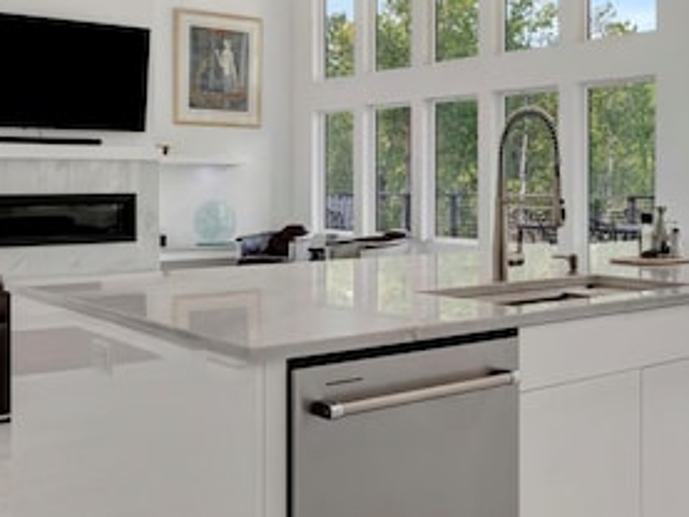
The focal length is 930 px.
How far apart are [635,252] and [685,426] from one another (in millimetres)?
1125

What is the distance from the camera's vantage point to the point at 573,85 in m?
7.66

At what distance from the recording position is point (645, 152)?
7.25 m

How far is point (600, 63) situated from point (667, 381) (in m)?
5.63

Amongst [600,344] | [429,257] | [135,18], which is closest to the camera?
[600,344]

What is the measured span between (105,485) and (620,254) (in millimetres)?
1911

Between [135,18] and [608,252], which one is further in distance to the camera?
[135,18]

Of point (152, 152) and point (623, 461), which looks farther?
point (152, 152)

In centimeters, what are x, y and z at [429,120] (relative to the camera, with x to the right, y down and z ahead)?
(86, -140, 928)

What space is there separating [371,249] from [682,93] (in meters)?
3.23

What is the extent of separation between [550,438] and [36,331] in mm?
1363

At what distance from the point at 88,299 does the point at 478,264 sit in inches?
49.1

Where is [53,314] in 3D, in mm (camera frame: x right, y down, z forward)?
(-712, 133, 2472)

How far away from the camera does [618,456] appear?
84.6 inches

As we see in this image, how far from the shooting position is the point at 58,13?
9.15 meters

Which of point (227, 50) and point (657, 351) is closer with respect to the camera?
point (657, 351)

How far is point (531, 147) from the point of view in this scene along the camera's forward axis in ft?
27.7

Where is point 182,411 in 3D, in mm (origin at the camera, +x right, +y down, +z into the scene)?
(-293, 282, 1829)

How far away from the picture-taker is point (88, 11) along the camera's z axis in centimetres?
930

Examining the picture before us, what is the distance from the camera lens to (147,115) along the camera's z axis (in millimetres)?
9643

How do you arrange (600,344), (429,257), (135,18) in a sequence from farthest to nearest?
(135,18)
(429,257)
(600,344)

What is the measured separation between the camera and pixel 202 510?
5.84 feet

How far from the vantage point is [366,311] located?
1988 mm
